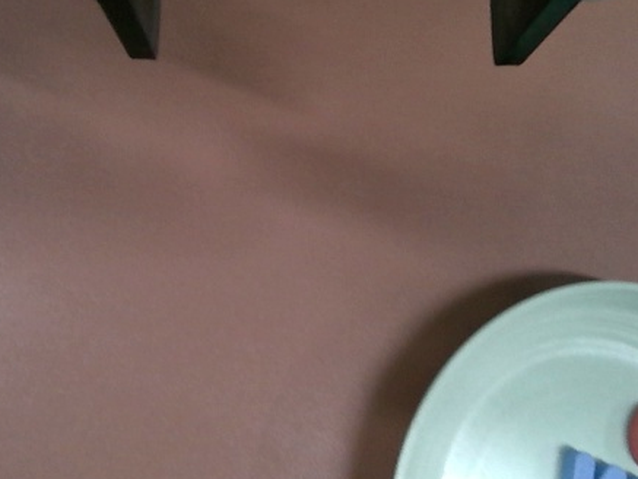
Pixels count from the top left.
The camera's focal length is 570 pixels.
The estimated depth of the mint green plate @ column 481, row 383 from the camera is 23.4cm.
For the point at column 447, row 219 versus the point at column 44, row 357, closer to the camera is the point at column 44, row 357.
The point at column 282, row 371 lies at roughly 23.0cm from the camera.
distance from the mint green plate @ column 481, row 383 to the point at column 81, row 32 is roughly 22.5cm
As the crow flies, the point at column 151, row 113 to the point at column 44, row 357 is 10.9cm.
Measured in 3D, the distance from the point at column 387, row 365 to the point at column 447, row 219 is 7.1cm.
